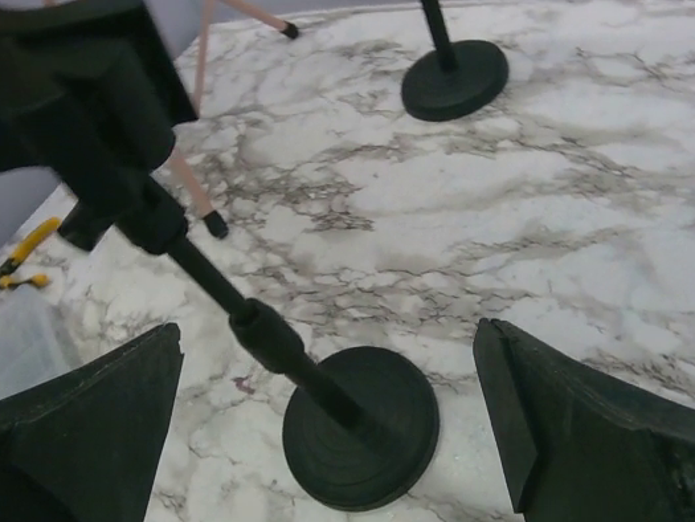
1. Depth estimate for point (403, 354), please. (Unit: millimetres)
Approximately 374 millimetres
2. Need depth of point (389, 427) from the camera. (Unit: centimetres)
Approximately 32.9 centimetres
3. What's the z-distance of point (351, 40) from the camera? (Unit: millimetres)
Approximately 669 millimetres
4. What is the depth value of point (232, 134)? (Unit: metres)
Approximately 0.649 metres
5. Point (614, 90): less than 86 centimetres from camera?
Yes
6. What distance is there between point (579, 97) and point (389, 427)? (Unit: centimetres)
Approximately 32.8 centimetres
